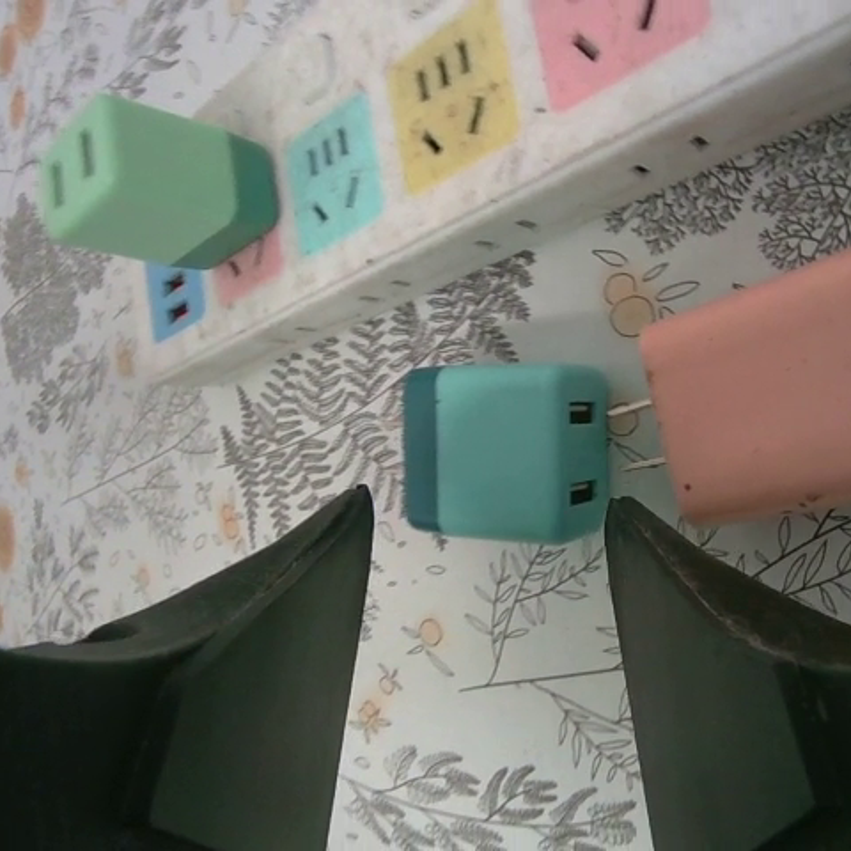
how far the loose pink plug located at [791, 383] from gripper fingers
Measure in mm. About 66 mm
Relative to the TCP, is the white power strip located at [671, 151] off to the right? Yes
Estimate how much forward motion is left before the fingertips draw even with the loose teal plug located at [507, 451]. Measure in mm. About 13 mm
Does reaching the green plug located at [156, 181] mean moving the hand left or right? Left
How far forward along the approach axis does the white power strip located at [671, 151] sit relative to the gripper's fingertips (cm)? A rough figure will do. About 5 cm
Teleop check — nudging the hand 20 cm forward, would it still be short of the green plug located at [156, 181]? No
